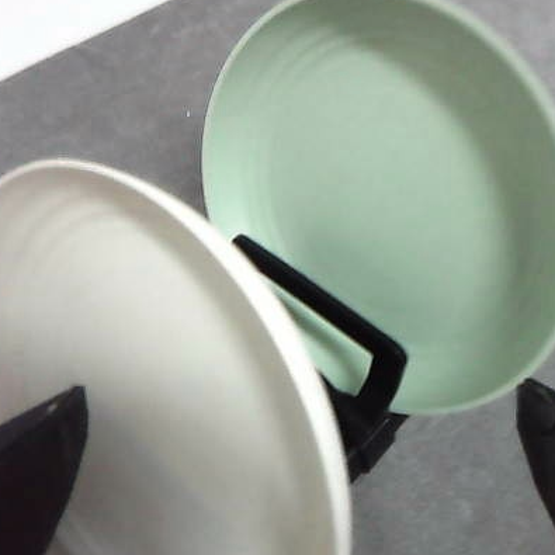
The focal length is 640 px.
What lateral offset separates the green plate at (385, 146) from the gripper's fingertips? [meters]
right: 0.038

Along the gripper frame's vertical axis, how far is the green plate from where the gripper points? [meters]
up: 0.022

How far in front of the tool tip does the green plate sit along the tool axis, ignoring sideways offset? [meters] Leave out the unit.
0.200

